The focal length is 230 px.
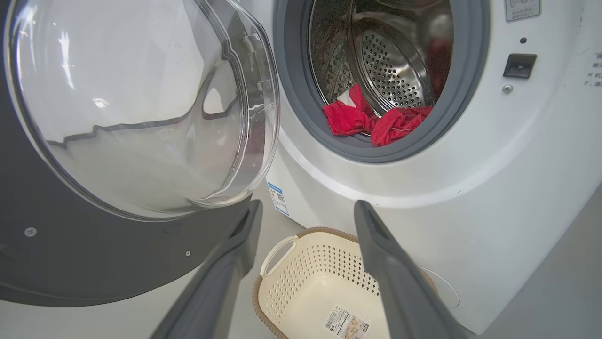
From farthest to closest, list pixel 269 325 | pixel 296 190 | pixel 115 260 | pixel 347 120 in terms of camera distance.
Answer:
1. pixel 296 190
2. pixel 347 120
3. pixel 269 325
4. pixel 115 260

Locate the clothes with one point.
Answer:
(371, 122)

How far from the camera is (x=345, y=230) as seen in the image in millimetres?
488

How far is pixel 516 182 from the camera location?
8.91 inches

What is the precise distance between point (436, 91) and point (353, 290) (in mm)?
495

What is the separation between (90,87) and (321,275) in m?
0.50

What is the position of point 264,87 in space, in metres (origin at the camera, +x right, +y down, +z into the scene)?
(-0.046, -0.106, 0.295)

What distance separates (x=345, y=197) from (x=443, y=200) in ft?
0.56

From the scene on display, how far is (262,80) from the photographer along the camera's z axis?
29.1 centimetres

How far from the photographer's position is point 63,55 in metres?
0.16

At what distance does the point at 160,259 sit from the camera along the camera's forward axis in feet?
0.84

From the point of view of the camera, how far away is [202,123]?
0.23m

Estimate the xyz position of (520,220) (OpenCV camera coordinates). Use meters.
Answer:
(0.239, 0.054, 0.239)

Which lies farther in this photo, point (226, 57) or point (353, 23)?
point (353, 23)

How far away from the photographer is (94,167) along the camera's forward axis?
188mm

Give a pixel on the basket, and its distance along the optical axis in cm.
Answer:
(329, 231), 46.7 cm

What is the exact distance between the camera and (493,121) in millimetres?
230

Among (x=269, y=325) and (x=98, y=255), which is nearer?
(x=98, y=255)

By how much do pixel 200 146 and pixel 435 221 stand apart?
0.32 m
